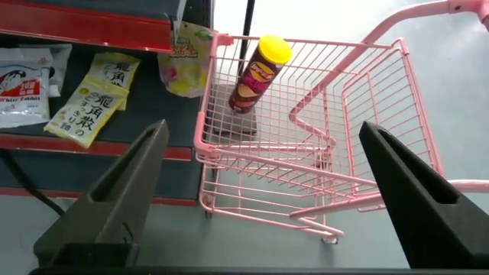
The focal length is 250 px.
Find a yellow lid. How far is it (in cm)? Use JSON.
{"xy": [273, 46], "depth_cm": 47.6}
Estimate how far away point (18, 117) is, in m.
0.639
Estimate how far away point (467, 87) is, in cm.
175.0
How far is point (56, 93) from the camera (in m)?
0.672
